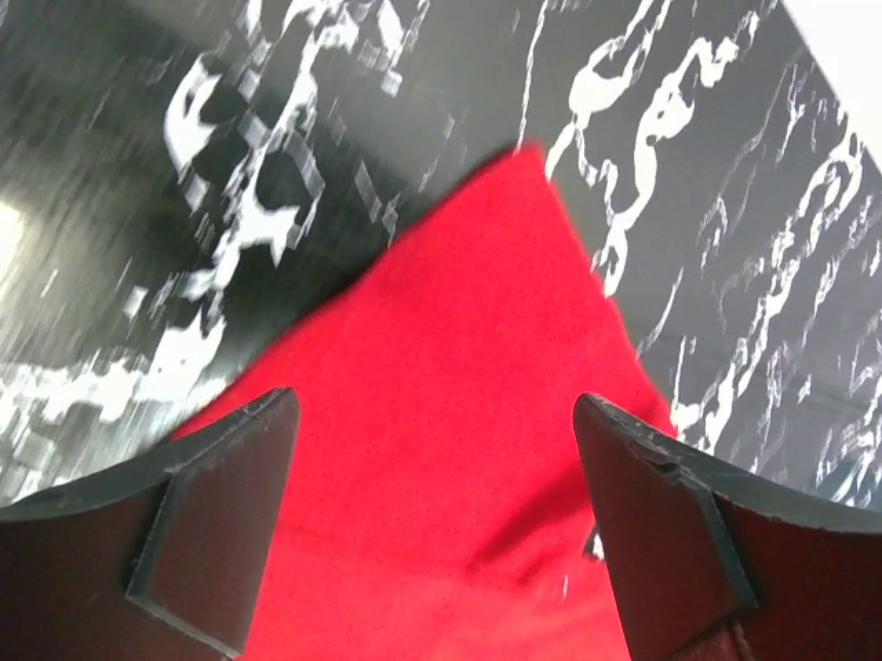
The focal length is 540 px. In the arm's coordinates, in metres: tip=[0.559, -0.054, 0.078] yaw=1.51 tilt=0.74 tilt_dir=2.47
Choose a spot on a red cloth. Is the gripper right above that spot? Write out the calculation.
Red cloth: at (436, 519)
Spot straight below the gripper: (365, 349)
Gap right in the picture ≈ 0.031 m
Gap up in the picture ≈ -0.083 m
Picture right, in the arm's axes = (cos(yaw), sin(yaw)) = (cos(1.51), sin(1.51)) = (0.061, 0.998)
Picture up, in the arm's axes = (-sin(yaw), cos(yaw)) = (-0.998, 0.061)
Move = gap right × picture right + gap up × picture up = 0.031 × (0.061, 0.998) + (-0.083) × (-0.998, 0.061) = (0.085, 0.026) m
New position = tip + move = (0.559, -0.054) + (0.085, 0.026) = (0.644, -0.028) m
Length of the move = √(0.085² + 0.026²) = 0.089 m
Lined up (within 0.02 m)? 0.089 ≥ 0.02, so no
